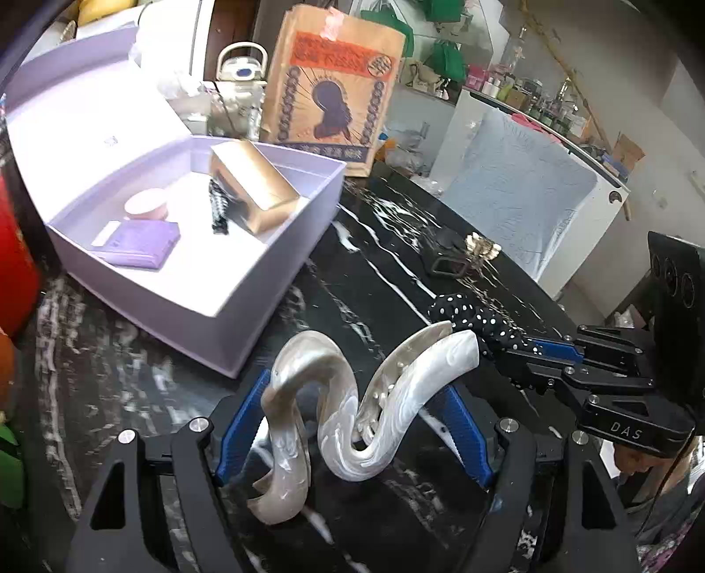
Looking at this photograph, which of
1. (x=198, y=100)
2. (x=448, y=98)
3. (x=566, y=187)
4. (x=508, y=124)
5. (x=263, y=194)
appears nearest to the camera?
(x=263, y=194)

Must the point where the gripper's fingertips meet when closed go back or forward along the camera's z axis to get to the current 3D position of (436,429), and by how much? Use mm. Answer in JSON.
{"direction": "forward", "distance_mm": 24}

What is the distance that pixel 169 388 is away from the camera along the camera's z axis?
0.133 metres

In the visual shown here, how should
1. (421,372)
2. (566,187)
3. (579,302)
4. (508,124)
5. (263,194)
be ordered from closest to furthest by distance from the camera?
(421,372), (263,194), (566,187), (508,124), (579,302)

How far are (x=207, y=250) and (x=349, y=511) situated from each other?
0.222 meters

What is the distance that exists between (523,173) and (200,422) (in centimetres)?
93.1

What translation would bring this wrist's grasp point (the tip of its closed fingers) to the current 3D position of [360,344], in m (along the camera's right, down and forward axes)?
(0.007, -0.003, 0.057)

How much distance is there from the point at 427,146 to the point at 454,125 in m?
0.565

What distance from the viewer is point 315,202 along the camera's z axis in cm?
20.4

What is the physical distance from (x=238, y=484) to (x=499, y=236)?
85.8 cm

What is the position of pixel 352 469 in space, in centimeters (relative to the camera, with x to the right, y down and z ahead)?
(0.1, 7.1, 9.7)

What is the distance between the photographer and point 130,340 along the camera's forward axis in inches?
5.62

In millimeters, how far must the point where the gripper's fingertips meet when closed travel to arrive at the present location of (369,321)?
75

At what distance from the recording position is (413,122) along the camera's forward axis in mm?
1902

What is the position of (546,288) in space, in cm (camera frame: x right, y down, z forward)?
(119.8, -6.3, 135.5)

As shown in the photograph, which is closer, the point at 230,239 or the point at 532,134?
the point at 230,239

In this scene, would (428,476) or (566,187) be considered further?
(566,187)

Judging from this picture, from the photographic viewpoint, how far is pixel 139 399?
121mm

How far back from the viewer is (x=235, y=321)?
13.3 cm

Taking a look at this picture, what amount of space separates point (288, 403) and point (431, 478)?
0.358 feet

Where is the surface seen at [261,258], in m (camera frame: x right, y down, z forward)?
(-0.049, -0.022, 0.142)

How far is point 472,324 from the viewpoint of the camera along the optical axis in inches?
5.87

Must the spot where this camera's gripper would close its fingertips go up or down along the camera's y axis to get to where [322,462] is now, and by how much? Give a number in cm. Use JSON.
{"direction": "down", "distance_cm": 5.5}

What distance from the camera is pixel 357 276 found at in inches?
9.12

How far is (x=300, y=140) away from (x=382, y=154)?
6.022 feet

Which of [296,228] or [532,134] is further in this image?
[532,134]

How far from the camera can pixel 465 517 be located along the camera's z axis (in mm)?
114
